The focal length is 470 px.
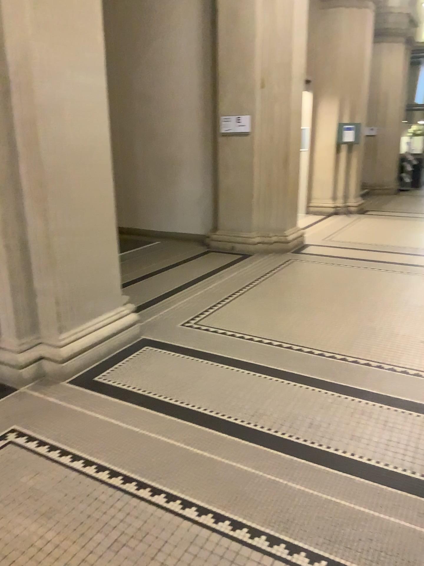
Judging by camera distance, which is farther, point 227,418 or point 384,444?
point 227,418

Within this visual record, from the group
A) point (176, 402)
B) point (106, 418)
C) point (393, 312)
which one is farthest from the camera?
point (393, 312)

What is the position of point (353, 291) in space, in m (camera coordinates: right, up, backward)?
(1.43, -0.15, -4.73)

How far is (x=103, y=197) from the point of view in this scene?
3.28 metres

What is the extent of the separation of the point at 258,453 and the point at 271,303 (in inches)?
88.4

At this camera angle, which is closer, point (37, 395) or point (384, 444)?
point (384, 444)

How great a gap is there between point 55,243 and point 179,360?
1.17 metres

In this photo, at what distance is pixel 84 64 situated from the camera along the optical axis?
9.69ft

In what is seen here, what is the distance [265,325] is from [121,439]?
1840 mm

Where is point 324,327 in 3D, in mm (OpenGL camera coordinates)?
(945, -420, -3908)

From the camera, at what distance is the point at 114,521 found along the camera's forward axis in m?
1.92

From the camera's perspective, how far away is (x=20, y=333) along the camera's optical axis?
314 centimetres

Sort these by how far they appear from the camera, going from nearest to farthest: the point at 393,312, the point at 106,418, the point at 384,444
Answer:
1. the point at 384,444
2. the point at 106,418
3. the point at 393,312

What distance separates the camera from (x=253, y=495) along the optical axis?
2.06 m

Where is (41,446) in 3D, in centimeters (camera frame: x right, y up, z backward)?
(-86, -87, -240)

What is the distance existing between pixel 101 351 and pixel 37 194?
1.18m

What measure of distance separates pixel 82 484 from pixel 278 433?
1.02 meters

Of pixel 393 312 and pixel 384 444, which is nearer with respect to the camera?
pixel 384 444

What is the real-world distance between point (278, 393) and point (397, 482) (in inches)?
36.7

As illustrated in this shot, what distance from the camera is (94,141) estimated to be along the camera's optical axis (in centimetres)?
312

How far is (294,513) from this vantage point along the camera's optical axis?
195cm

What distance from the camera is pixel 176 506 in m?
2.00

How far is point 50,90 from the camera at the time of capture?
2.82 m
